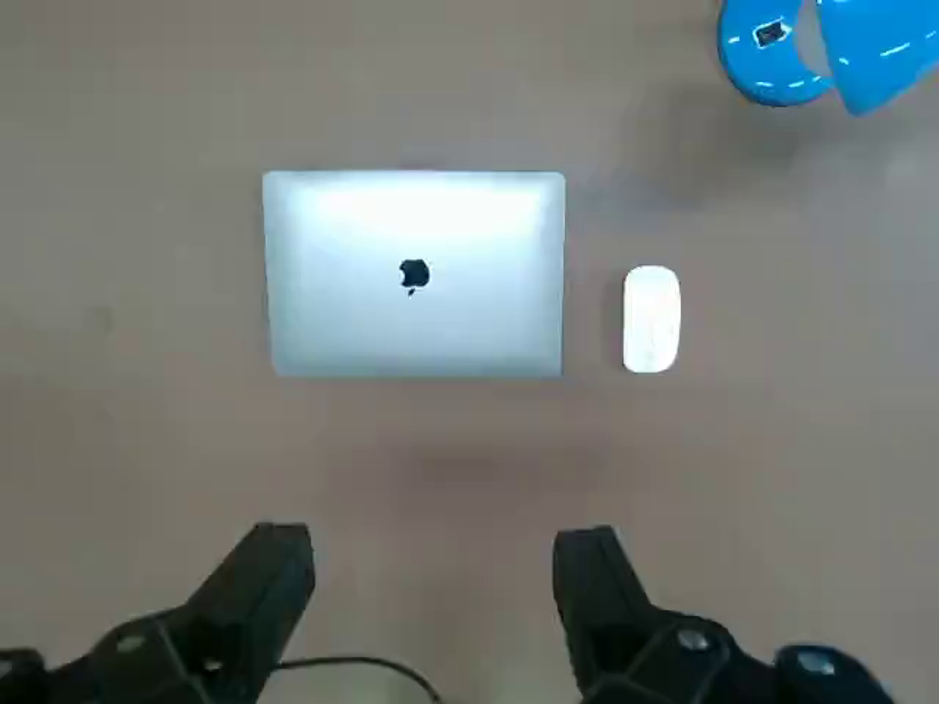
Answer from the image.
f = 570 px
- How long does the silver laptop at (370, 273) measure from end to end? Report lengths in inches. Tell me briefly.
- My estimate is 11.9 inches.
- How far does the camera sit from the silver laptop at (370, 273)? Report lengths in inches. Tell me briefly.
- Maybe 22.8 inches.
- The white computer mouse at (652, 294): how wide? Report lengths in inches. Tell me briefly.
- About 2.4 inches.
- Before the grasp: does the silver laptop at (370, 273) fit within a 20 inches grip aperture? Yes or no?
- Yes
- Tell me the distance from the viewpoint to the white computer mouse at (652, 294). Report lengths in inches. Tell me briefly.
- The depth is 23.1 inches.
